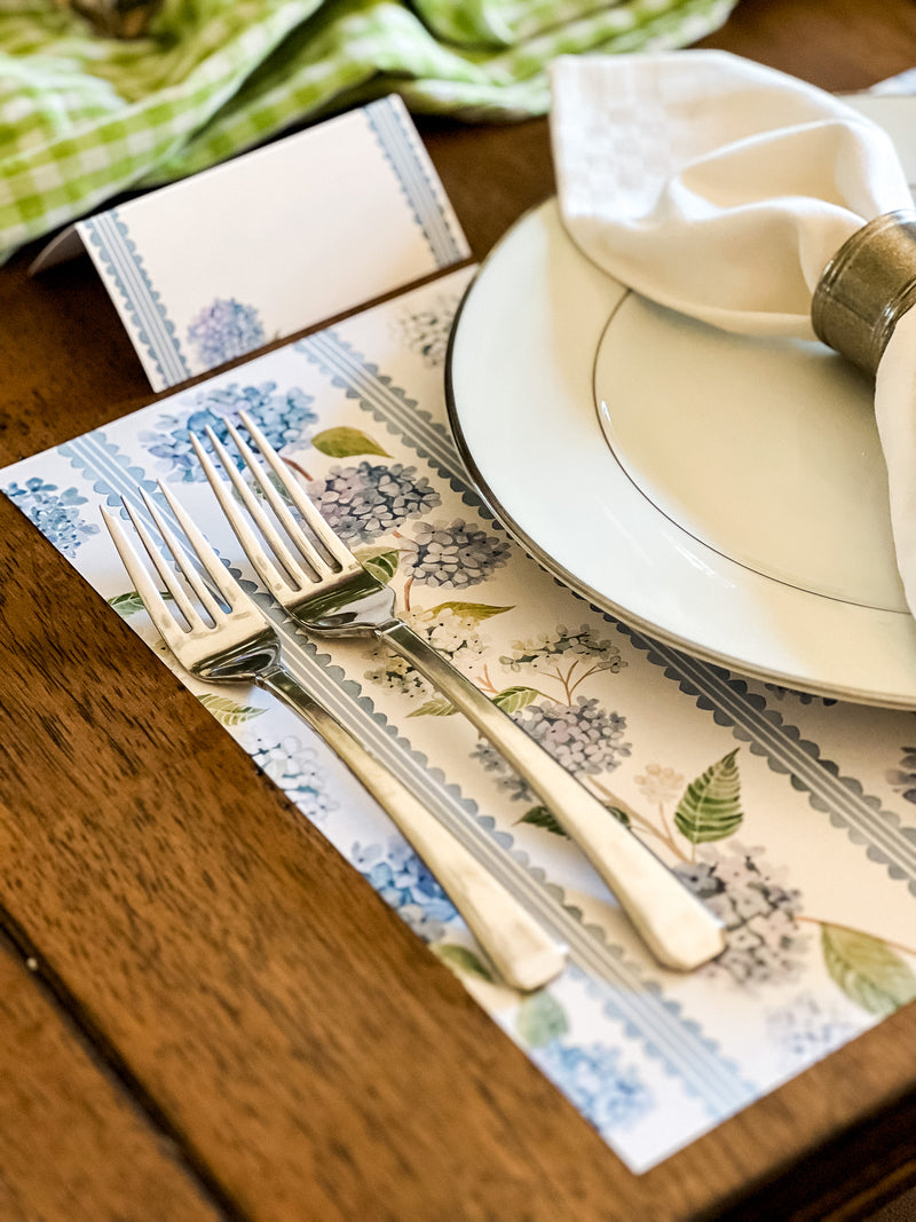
What's the range from the camera to pixel (490,312)?
Answer: About 19.2 inches.
how far away is the fork handle seen at (582,819) from the camera in this shot
Answer: About 15.0 inches.
Roughly how far is the fork handle seen at (582,819) from the silver dinner fork seen at (372,614) in the actual scene?
Answer: About 3.2 inches.
Along the viewing direction, how far away is the fork tine seen at (299,496)?
Answer: About 17.6 inches.
Please tell me the depth of the silver dinner fork seen at (372,614) as seen from the camera.
Answer: About 17.0 inches.
Tell me if pixel (107,373) is beyond 10 inches from the camera. Reply YES or NO.
Answer: YES.
please estimate depth for pixel (736,260)
Answer: About 18.7 inches.
